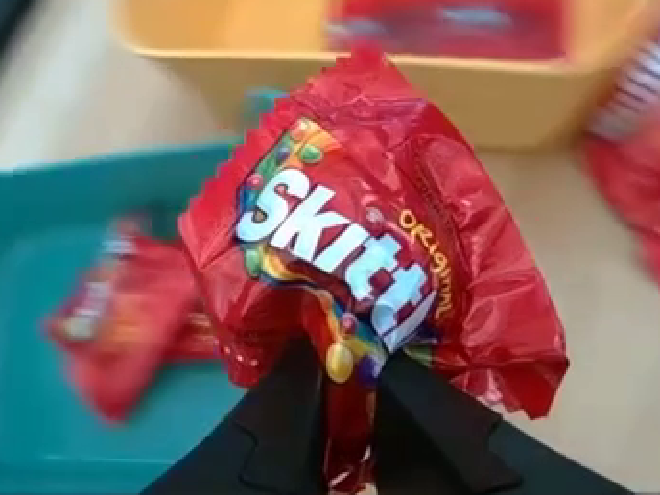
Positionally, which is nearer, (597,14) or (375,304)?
(375,304)

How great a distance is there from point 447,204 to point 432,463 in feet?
0.166

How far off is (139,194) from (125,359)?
0.074m

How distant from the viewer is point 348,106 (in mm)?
110

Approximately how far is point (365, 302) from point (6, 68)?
36.1 cm

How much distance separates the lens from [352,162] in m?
0.102

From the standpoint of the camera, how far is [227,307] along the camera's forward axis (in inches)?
4.02

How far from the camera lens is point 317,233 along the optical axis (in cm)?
9.6

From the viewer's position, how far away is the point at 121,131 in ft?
1.088

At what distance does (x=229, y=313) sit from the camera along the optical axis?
102 mm

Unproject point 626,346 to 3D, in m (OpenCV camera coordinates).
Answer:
(0.113, 0.038, 0.241)

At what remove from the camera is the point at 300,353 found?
98mm

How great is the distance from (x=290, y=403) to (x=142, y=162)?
0.200 metres

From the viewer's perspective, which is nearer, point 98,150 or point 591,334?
point 591,334

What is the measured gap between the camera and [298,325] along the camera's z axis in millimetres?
103

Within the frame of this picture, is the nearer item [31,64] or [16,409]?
[16,409]

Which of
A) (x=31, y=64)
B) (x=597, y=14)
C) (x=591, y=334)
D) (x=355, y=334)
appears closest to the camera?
(x=355, y=334)

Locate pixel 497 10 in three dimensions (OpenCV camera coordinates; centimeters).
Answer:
(7.6, -10.8, 29.1)

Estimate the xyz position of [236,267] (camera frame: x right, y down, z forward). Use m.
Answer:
(-0.015, 0.003, 0.101)

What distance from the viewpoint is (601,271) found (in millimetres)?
253

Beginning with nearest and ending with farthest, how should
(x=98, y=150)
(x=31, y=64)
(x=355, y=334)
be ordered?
(x=355, y=334) → (x=98, y=150) → (x=31, y=64)

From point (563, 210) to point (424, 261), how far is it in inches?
7.37
